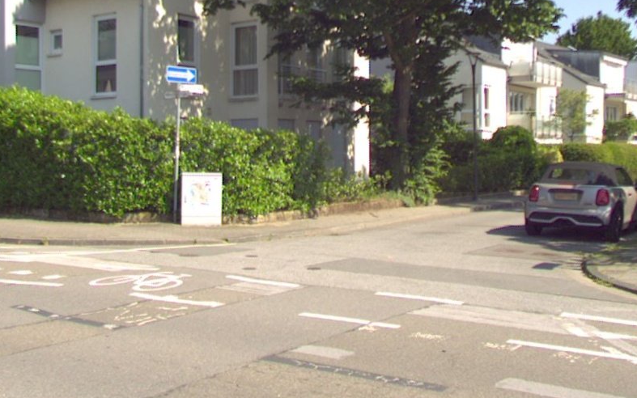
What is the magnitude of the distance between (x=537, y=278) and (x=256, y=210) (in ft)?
23.1

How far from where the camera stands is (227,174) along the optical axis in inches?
641

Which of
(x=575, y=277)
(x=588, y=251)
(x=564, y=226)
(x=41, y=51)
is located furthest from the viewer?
(x=41, y=51)

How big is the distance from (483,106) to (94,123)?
29375mm

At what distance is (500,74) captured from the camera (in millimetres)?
44152

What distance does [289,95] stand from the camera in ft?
69.2

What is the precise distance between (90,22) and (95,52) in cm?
88

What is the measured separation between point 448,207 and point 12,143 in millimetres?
12828

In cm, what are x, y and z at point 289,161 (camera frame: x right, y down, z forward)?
(-66, -81, 1761)

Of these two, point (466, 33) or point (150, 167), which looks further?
point (466, 33)

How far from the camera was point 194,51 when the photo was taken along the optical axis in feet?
77.9

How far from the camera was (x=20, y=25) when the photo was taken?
23889 millimetres

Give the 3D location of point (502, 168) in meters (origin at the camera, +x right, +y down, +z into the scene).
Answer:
(6.36, -1.07, 28.42)

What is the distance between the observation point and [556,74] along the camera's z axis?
4710cm

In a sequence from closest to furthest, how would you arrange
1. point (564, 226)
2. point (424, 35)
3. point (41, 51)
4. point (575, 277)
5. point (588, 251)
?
point (575, 277) < point (588, 251) < point (564, 226) < point (424, 35) < point (41, 51)

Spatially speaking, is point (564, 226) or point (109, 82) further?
point (109, 82)

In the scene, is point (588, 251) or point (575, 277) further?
point (588, 251)

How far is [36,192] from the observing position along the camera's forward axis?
663 inches

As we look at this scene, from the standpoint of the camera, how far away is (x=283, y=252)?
1323 cm

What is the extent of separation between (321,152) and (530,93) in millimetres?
32317

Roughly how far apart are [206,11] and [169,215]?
20.3 feet

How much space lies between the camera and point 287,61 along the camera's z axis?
2207 cm

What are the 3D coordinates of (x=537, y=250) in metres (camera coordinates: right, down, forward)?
(3.79, 0.85, 14.33)
